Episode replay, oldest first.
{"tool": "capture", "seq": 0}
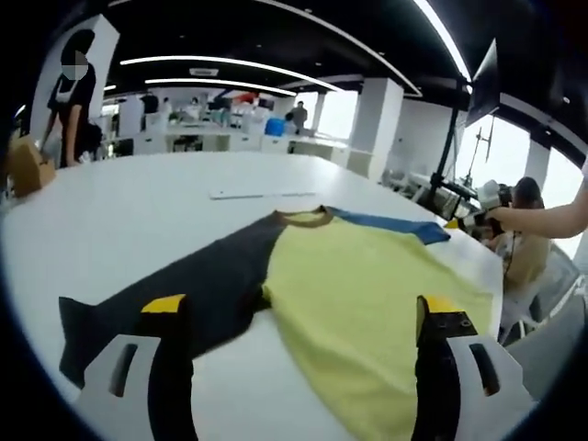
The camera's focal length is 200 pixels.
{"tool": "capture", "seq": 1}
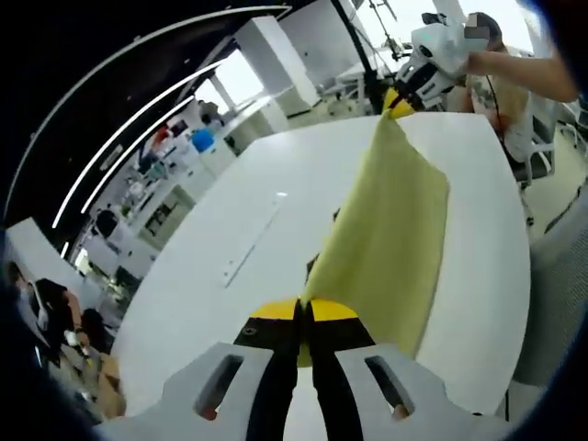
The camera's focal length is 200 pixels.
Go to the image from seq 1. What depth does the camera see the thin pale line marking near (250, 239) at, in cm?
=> about 48.1 cm
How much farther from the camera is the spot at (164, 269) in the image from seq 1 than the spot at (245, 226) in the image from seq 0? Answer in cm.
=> 28.5 cm
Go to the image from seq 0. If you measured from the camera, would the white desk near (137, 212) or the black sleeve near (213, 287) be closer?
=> the black sleeve
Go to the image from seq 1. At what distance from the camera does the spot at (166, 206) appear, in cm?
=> about 385.8 cm
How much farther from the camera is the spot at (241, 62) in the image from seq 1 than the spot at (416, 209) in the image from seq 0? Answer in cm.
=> 325.3 cm
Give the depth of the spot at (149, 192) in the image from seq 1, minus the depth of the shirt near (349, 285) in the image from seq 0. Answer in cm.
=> 379.1 cm
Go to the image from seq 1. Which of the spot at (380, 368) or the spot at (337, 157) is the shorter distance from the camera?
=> the spot at (380, 368)
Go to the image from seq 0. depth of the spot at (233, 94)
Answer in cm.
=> about 528.3 cm
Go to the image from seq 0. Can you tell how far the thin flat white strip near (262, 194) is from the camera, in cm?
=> about 47.5 cm
